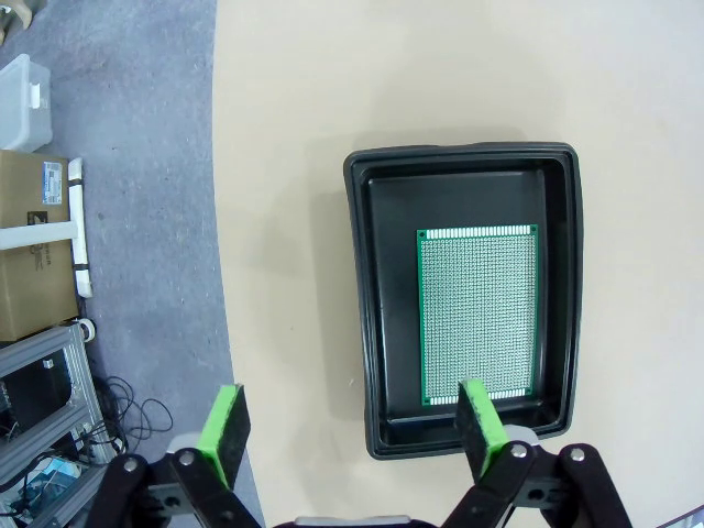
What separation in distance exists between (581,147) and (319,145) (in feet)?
0.574

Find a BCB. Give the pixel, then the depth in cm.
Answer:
(479, 314), 24.8 cm

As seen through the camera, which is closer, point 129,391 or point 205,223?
point 205,223

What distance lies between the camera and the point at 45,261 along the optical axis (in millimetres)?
1027

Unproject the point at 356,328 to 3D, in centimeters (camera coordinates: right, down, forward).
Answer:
(0.3, 3.8, 25.5)

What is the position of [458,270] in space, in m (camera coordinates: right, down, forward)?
(0.066, 0.001, 0.244)

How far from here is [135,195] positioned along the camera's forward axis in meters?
1.134

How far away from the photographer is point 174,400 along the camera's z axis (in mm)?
1244

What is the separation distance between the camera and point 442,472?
269 millimetres

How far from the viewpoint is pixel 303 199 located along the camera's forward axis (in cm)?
24.4

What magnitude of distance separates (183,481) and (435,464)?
23.6 cm

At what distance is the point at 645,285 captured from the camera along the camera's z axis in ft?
0.782

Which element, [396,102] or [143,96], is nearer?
[396,102]

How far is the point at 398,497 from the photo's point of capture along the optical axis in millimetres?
275

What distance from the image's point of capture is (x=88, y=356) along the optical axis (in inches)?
49.12

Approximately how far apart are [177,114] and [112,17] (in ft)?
1.798

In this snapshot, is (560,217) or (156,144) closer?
(560,217)

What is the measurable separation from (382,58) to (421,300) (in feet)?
0.516
